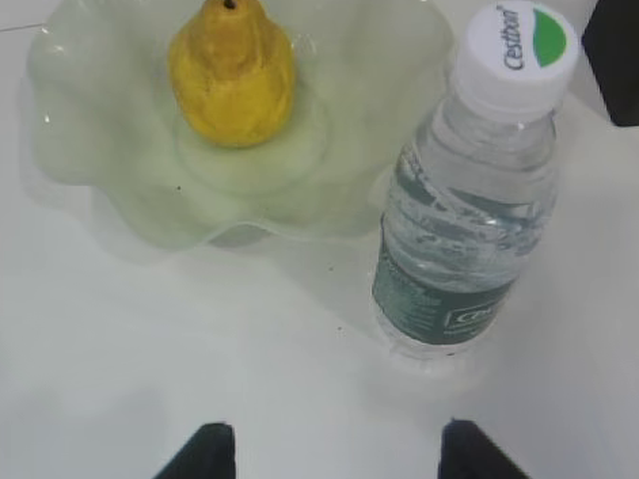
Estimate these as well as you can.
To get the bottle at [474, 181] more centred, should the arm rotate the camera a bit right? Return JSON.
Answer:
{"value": "yes"}
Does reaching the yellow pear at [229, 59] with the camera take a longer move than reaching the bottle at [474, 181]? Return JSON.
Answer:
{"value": "yes"}
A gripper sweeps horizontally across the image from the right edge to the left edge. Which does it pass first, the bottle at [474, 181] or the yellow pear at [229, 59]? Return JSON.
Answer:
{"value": "the bottle"}
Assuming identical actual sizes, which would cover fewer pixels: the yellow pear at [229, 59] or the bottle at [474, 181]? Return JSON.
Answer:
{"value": "the yellow pear"}
